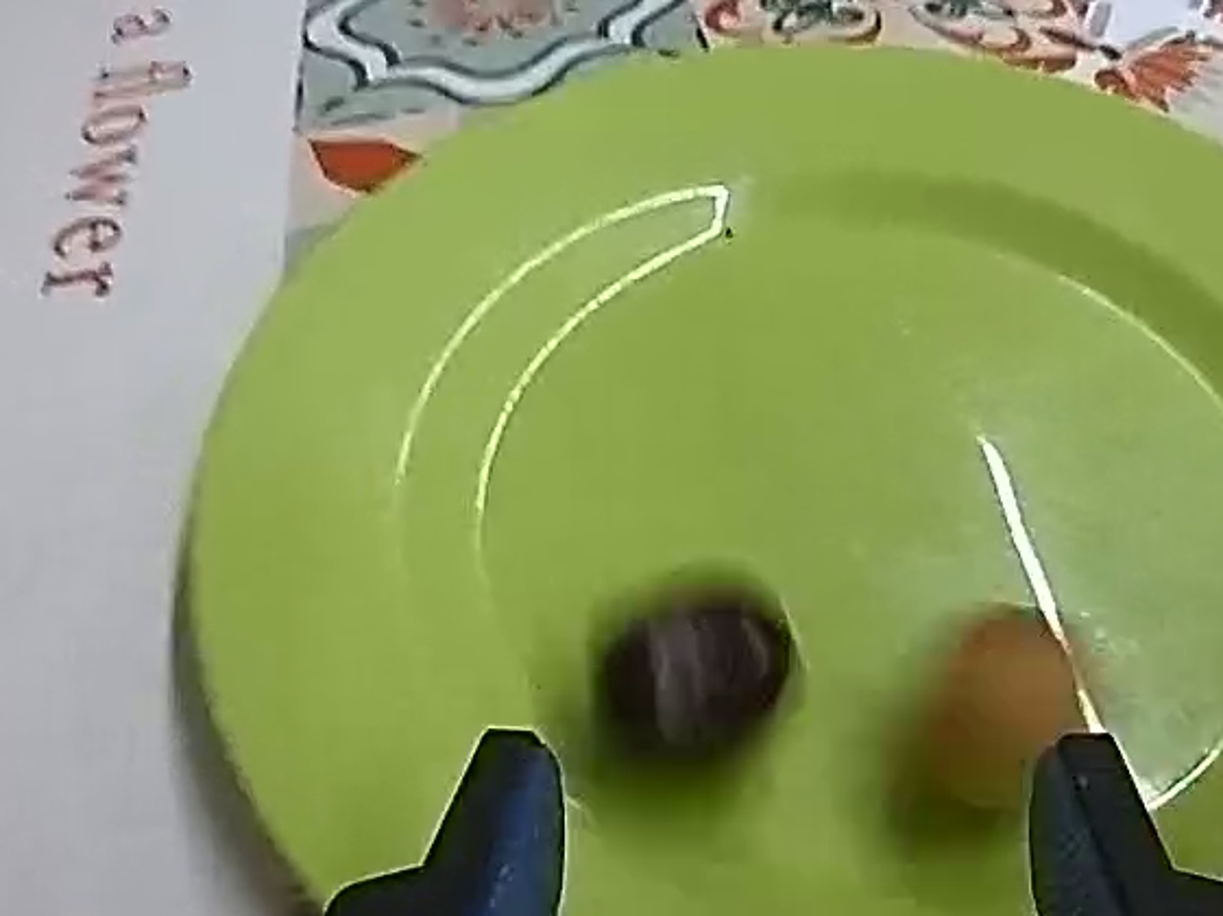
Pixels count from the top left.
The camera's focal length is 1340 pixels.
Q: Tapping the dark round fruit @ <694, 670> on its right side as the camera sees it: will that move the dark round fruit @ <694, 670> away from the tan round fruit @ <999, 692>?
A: yes
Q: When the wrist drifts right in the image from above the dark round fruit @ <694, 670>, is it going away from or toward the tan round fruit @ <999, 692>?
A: toward
